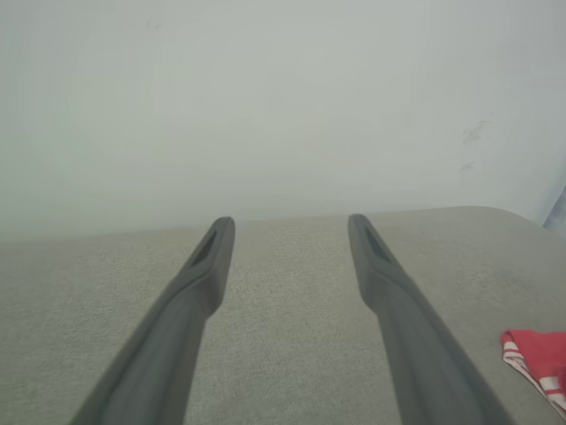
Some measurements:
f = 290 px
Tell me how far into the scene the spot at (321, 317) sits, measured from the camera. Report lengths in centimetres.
28.1 cm.

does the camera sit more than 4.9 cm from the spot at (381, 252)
Yes.

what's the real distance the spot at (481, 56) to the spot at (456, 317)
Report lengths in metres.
0.615 m.

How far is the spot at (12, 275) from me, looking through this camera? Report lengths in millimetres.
312 mm.

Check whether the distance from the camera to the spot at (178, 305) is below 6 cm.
No.

